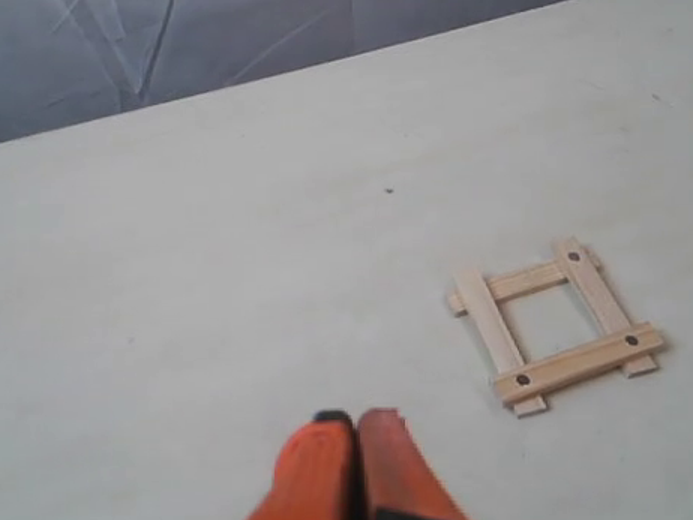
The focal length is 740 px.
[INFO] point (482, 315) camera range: 0.47 metres
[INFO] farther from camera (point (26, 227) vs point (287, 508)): point (26, 227)
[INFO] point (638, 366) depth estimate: 0.44 metres
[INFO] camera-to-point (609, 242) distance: 0.52 metres
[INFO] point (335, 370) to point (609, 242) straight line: 0.22 metres
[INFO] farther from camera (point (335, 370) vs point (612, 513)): point (335, 370)
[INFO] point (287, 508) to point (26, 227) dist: 0.53 metres
